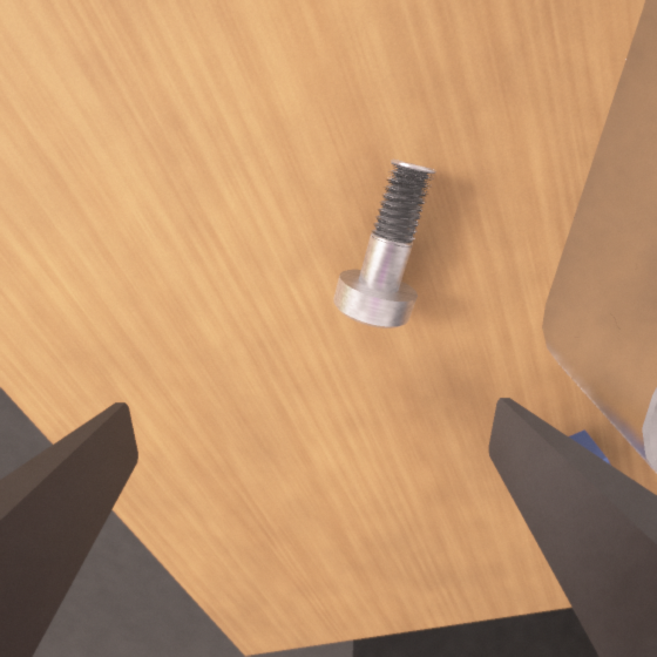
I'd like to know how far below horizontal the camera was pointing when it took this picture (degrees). 64
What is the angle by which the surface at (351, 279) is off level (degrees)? 90
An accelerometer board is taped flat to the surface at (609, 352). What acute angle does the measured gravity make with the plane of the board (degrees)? 0
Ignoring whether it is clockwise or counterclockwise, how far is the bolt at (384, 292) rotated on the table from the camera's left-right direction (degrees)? 77
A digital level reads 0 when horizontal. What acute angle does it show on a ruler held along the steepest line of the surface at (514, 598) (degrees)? 0
